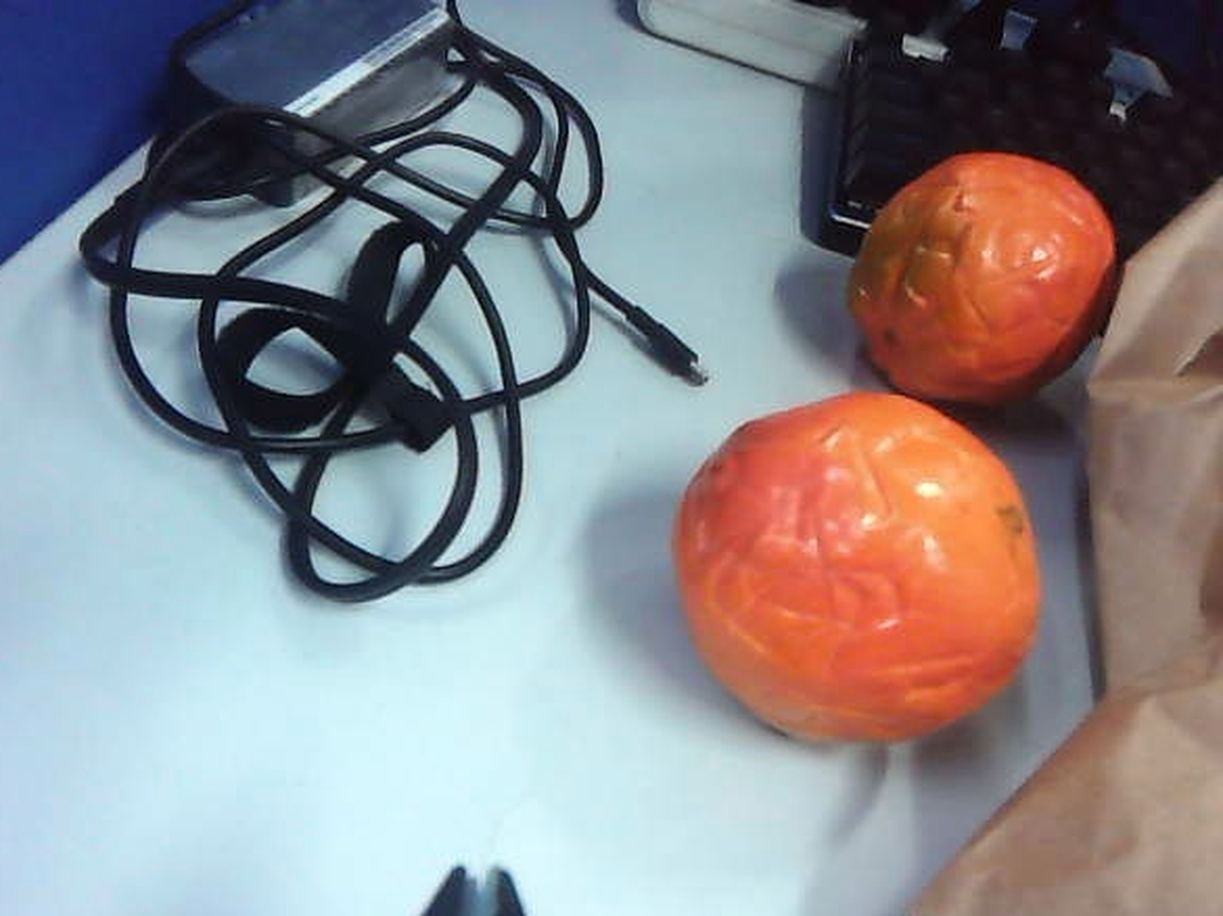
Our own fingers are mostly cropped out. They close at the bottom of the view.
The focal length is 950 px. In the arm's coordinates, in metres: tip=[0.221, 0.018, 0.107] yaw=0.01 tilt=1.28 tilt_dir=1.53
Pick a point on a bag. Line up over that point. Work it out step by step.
Bag: at (1140, 795)
Spot straight below the gripper: below the image
Offset right in the image ≈ 0.116 m
Offset up in the image ≈ 0.041 m
Image right, in the arm's axes = (cos(yaw), sin(yaw)) = (cos(0.01), sin(0.01)) = (1.000, 0.010)
Image up, in the arm's axes = (-sin(yaw), cos(yaw)) = (-0.010, 1.000)
Move = offset right × image right + offset up × image up = 0.116 × (1.000, 0.010) + 0.041 × (-0.010, 1.000) = (0.116, 0.042) m
Target = tip + move = (0.221, 0.018) + (0.116, 0.042) = (0.337, 0.060) m
Length of the move = √(0.116² + 0.042²) = 0.123 m
Lined up before the move (within 0.02 m)? 0.123 ≥ 0.02, so no
